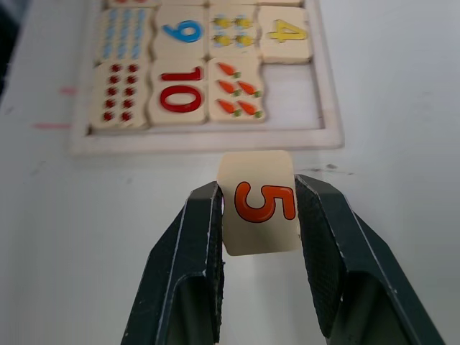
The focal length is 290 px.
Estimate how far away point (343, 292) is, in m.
0.061
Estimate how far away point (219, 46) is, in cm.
14.8
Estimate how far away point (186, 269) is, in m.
0.061
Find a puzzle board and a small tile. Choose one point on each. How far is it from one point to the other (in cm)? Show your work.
Puzzle board: pixel (197, 77), depth: about 14.2 cm
Small tile: pixel (177, 100), depth: about 13.8 cm
Gap in the image plane: about 1.6 cm
Depth gap = 14.2 - 13.8 = 0.4 cm
Straight-line distance = sqrt(gap in the image plane^2 + depth gap^2) = sqrt(1.6^2 + 0.4^2) = 1.6 cm
